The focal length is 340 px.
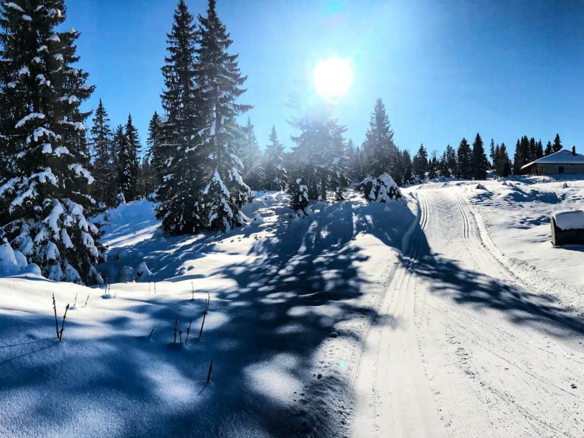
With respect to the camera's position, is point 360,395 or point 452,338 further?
point 452,338

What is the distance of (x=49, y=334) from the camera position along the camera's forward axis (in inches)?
146

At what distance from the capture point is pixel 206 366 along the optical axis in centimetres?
431

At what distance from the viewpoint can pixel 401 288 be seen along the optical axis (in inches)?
368

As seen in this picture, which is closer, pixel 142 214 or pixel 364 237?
pixel 364 237

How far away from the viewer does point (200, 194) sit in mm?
21218

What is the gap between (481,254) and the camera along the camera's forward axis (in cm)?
1297

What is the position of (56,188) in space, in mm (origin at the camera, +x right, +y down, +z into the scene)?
(-7519, -973, 11487)

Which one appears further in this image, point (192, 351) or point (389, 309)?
point (389, 309)

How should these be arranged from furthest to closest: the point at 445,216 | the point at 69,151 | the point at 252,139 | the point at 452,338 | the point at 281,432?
the point at 252,139
the point at 445,216
the point at 69,151
the point at 452,338
the point at 281,432

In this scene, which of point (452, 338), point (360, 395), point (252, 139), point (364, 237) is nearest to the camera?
point (360, 395)

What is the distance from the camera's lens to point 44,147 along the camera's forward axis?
11.0m

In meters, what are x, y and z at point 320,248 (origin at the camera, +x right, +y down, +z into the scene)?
(1.40, 1.43, 16.24)

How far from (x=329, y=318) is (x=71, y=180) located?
10152 mm

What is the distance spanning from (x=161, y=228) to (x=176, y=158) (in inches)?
189

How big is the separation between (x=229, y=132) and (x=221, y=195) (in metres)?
4.47

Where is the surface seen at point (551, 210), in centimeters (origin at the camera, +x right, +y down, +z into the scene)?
(1622, -56, 2005)

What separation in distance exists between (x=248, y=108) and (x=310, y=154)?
9160 mm

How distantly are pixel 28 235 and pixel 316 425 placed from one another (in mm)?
10926

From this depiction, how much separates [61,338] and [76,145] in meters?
11.2

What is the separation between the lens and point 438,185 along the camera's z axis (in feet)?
129

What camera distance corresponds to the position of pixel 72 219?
11.4 meters

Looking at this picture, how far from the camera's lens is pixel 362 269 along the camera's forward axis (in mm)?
11425
